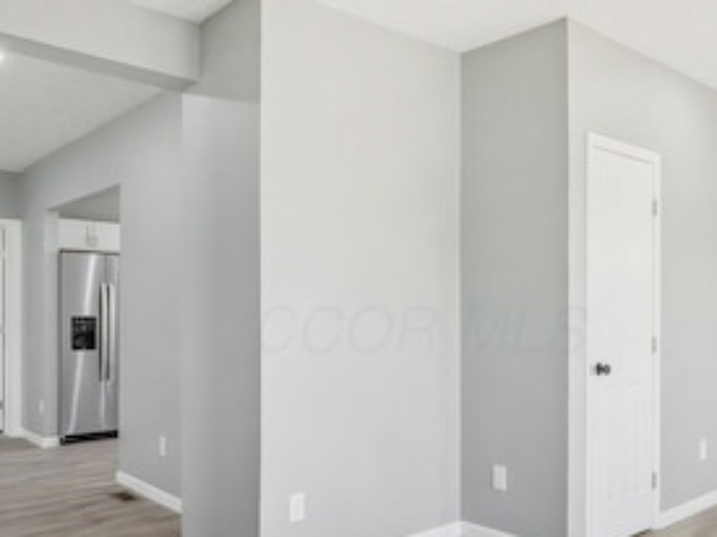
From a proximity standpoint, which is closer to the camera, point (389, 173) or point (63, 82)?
point (389, 173)

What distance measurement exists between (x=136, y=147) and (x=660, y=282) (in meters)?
3.67

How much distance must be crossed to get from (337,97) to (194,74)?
73cm

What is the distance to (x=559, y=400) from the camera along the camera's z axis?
11.0 feet

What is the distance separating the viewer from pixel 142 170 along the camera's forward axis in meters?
5.17

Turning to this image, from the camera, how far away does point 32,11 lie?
3124mm

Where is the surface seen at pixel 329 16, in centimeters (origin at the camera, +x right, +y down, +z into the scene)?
(-11, -116, 341)

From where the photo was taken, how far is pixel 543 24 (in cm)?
354

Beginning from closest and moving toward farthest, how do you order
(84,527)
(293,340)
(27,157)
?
(293,340) → (84,527) → (27,157)

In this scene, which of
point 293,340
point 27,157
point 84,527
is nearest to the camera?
point 293,340

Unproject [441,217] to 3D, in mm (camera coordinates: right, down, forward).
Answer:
(470, -263, 3807)

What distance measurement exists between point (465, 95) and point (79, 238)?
4416 millimetres

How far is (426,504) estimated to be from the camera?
3.61 meters

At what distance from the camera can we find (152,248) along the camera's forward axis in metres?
5.02

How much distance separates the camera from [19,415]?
23.0ft

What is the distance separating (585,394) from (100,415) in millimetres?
4999

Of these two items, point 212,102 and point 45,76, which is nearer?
point 212,102

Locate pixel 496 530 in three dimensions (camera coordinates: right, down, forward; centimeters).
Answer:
(74, 139, 356)

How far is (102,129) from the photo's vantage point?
5.74 meters

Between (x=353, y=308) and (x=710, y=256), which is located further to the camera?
(x=710, y=256)

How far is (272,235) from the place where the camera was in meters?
3.16

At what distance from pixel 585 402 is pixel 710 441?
4.91 ft

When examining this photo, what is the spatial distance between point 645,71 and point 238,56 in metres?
2.24
